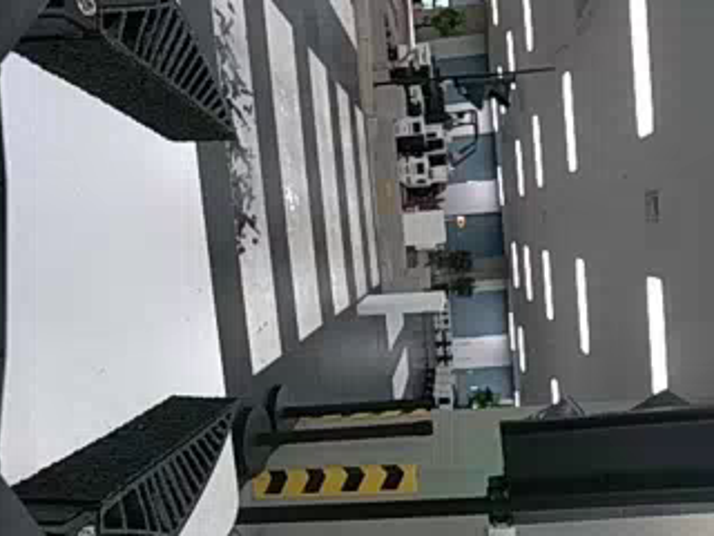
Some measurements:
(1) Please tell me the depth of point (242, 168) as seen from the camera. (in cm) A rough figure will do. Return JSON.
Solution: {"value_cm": 260}
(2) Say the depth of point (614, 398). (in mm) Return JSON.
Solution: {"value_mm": 5047}
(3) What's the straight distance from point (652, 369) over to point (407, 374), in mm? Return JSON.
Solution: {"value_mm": 4976}
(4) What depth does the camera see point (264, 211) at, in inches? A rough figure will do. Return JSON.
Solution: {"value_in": 112}
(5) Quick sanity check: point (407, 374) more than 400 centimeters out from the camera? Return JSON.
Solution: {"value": true}
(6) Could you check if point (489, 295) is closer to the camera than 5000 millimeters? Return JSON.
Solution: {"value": false}
